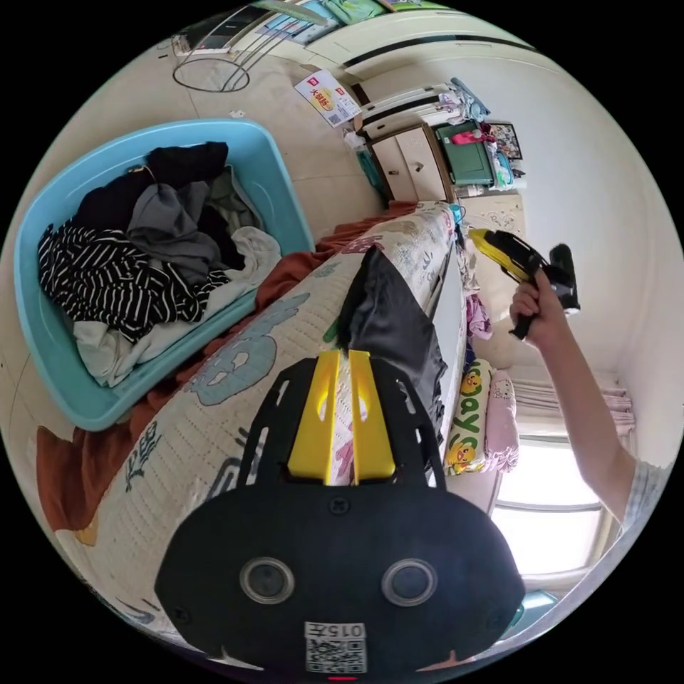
Question: Say how far the spot at (464, 195) is from the spot at (442, 291). Answer in centimetres. Just the number.
Answer: 139.2

Question: Need depth of the spot at (184, 374) from the camera. Answer in centimetres. Just the number.
Answer: 24.6

Question: At what distance from the camera does the spot at (442, 291) appear? Answer in centimetres. Just the number.
Answer: 58.3

Question: Is it the spot at (240, 281) or the spot at (306, 187) that's closer to the camera?
Answer: spot at (240, 281)

Question: Where along the depth axis is the spot at (466, 307), counting from the camera? Answer in centimetres. Just the number.
Answer: 163.8

Question: Figure out whether the spot at (464, 195) or the spot at (345, 215) is nearer the camera.
Answer: spot at (345, 215)

